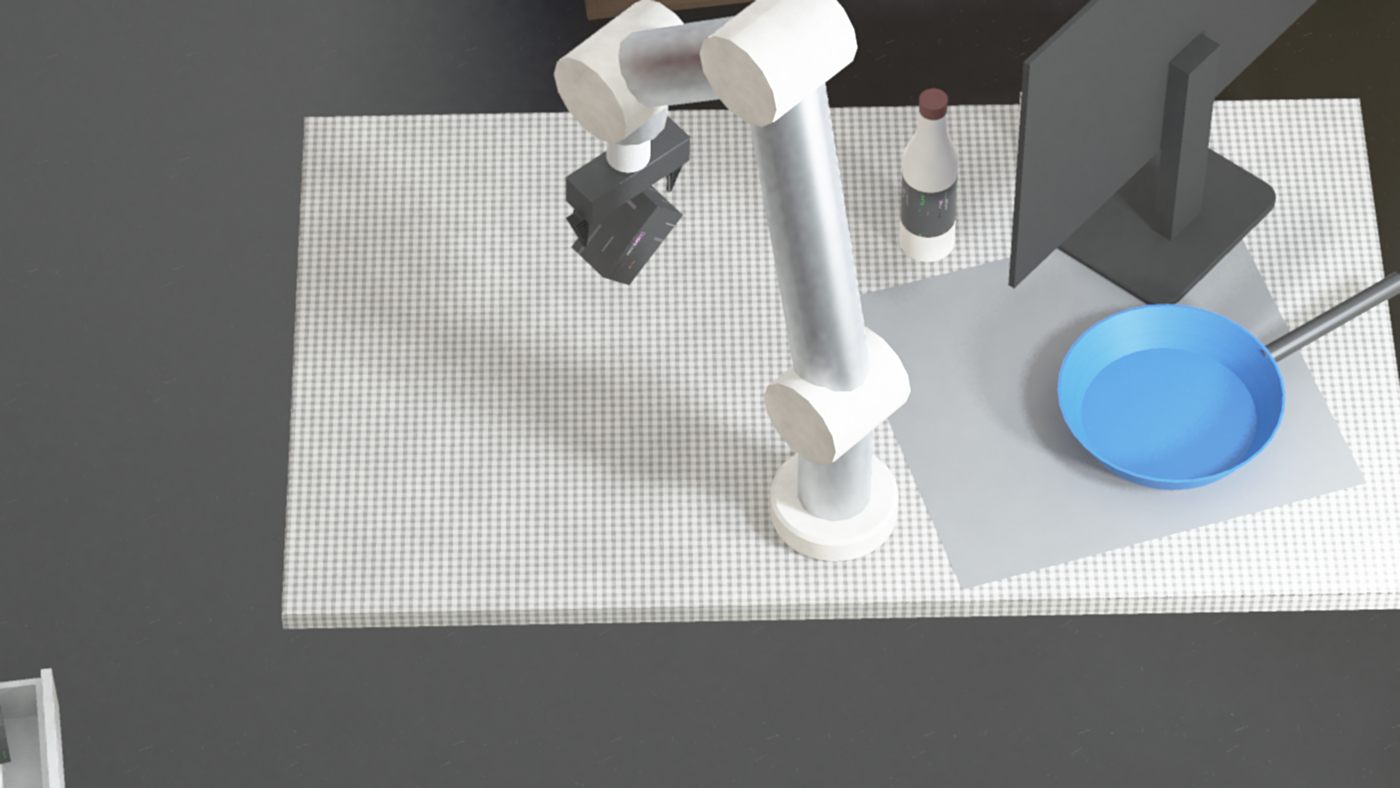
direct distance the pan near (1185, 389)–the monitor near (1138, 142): 0.9 ft
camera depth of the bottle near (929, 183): 16.6 ft
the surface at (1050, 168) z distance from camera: 15.9 ft
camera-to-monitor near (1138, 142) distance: 16.4 ft
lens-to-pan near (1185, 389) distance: 16.5 ft
